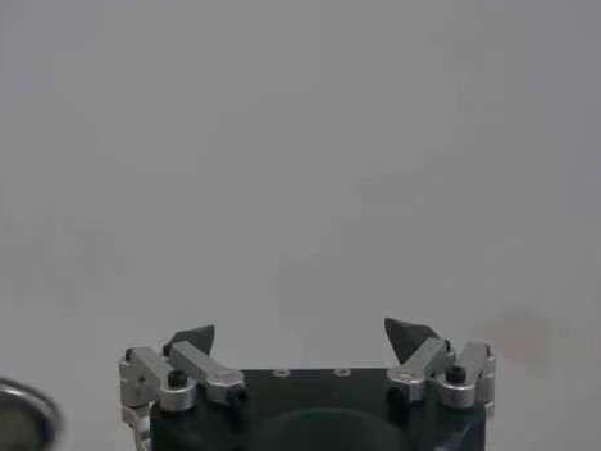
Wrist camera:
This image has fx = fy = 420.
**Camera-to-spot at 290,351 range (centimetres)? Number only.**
54.1

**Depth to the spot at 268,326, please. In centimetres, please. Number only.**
54.0

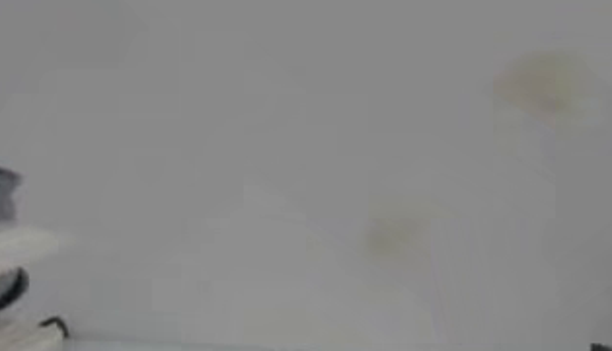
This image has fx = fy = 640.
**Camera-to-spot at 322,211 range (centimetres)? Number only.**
71.4

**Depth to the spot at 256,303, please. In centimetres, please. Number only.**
73.4

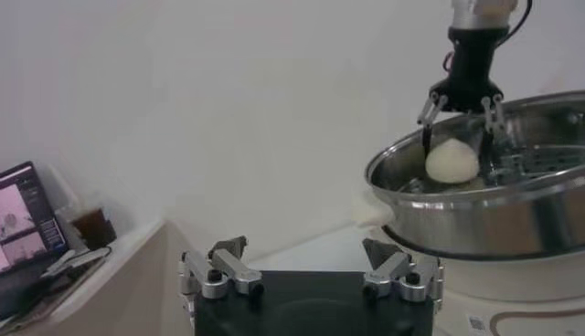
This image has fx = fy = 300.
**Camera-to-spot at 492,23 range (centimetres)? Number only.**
34.4

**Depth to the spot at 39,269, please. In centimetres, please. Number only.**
70.3

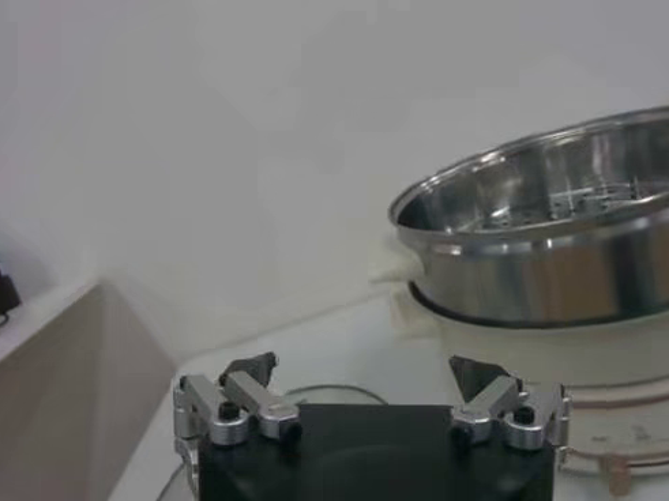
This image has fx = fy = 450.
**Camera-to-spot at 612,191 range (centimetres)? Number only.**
47.6

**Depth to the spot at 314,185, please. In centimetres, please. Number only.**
73.8

